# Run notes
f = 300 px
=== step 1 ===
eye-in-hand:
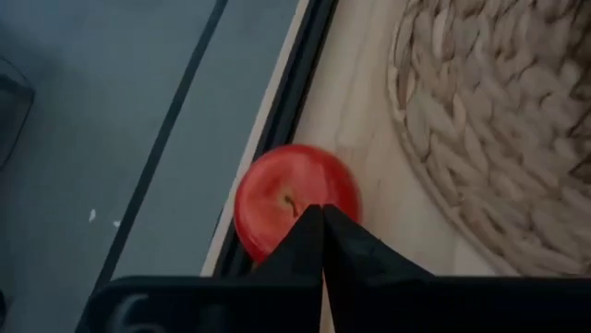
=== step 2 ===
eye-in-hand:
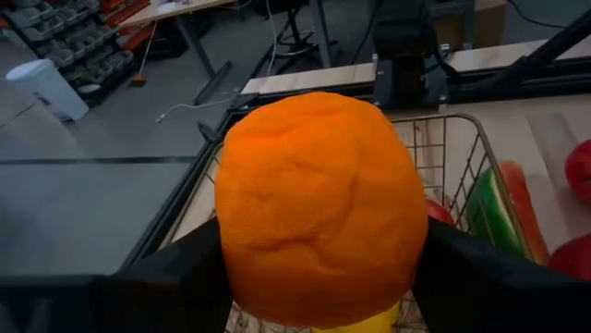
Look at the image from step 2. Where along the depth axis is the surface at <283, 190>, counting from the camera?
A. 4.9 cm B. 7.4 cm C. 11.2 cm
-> B
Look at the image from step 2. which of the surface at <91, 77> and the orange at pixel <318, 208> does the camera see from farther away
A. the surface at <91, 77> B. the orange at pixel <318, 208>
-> A
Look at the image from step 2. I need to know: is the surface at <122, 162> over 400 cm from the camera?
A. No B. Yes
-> A
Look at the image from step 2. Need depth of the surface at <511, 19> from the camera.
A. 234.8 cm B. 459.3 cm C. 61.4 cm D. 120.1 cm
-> A
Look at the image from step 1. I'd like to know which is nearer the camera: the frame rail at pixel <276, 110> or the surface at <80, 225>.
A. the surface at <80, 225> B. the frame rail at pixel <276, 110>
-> B
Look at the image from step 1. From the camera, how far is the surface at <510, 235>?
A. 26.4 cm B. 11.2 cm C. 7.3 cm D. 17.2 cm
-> D
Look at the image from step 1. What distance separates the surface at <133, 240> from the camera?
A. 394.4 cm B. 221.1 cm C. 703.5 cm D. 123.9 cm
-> D
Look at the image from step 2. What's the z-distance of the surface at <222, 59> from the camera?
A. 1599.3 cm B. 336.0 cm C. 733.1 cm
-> B
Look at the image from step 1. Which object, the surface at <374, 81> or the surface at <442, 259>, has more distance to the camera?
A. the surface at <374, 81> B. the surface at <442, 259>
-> A
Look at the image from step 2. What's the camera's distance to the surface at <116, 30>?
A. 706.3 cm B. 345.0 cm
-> B
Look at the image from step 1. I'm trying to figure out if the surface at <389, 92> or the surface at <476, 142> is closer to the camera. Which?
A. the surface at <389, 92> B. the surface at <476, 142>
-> B
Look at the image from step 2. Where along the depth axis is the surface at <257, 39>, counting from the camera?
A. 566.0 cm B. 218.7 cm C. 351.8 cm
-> C
